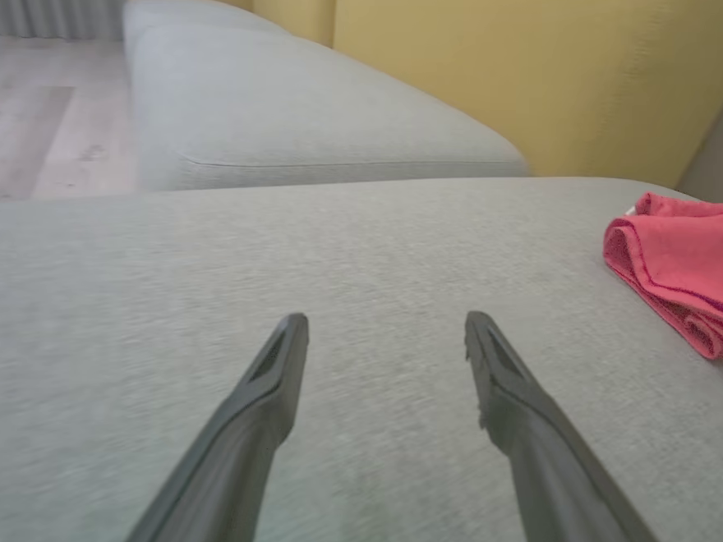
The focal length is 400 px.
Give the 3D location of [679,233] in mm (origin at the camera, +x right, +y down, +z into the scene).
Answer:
(179, -22, 215)

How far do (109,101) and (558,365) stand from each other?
6.574 feet

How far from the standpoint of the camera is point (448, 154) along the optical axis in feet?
1.84

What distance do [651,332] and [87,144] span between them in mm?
1536

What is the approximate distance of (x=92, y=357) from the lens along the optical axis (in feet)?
0.46

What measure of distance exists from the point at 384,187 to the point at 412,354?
0.647ft

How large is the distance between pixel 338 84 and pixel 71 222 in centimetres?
55.5

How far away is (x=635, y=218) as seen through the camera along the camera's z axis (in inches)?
8.94

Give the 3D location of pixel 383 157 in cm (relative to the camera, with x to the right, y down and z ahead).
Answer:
(2.8, -14.4, 51.6)

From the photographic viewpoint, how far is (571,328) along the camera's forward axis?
0.610 ft

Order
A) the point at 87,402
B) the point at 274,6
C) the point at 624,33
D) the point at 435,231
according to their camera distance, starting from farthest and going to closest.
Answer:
the point at 274,6
the point at 624,33
the point at 435,231
the point at 87,402

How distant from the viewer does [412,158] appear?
532 mm

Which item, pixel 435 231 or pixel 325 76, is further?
pixel 325 76

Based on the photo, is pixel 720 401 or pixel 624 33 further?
pixel 624 33

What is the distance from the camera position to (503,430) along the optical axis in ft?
0.26

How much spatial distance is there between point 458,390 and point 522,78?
0.71 metres

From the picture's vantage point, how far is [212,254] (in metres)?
0.21

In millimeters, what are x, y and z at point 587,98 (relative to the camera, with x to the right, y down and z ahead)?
(344, -263, 597)

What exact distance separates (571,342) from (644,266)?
0.09 metres

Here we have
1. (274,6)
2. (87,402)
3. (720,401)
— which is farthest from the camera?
(274,6)

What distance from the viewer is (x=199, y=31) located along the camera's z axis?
40.63 inches

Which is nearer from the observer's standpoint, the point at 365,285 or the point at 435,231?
the point at 365,285

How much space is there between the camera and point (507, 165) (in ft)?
2.00
